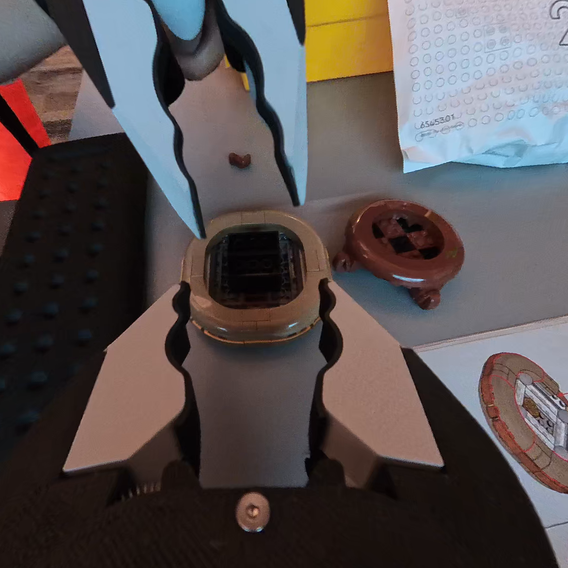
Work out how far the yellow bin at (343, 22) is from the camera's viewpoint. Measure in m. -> 0.298 meters
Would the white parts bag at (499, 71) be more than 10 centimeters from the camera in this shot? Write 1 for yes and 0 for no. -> 1
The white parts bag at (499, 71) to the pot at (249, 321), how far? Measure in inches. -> 10.5 inches
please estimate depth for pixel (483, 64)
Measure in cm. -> 24.9 centimeters
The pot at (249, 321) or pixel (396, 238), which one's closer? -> the pot at (249, 321)
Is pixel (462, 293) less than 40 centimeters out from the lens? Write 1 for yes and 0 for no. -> 1
